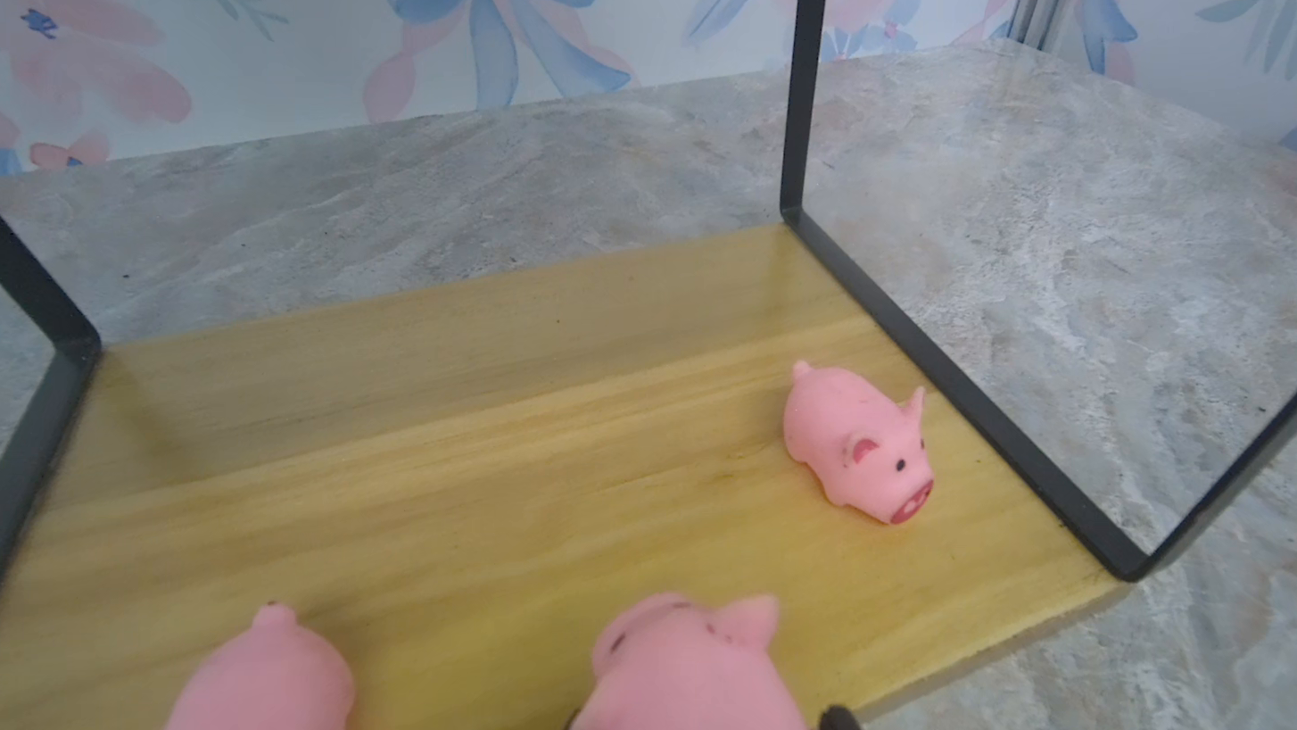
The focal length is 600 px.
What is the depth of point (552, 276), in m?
0.254
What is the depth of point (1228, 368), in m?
0.246
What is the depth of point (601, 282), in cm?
25.2
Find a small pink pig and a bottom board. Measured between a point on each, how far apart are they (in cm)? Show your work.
Small pink pig: pixel (851, 433), depth: about 15.9 cm
Bottom board: pixel (465, 462), depth: about 18.4 cm
Offset across the image: about 11.3 cm
Depth offset = 18.4 - 15.9 = 2.5 cm
Distance = sqrt(offset across the image^2 + depth offset^2) = sqrt(11.3^2 + 2.5^2) = 11.6 cm
